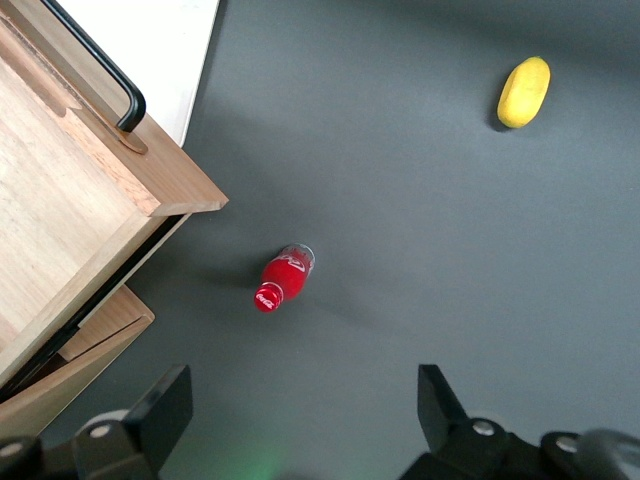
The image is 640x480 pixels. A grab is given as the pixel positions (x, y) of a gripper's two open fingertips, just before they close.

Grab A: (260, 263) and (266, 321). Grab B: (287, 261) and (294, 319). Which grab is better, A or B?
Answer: A

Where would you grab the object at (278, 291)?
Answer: [[254, 279], [290, 304]]

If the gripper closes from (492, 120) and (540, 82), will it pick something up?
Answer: No

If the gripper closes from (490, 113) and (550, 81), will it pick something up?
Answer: Yes

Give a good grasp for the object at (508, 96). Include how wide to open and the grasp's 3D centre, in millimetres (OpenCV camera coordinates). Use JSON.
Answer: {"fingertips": [[486, 102], [554, 86]], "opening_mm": 89, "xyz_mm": [260, -194, 508]}

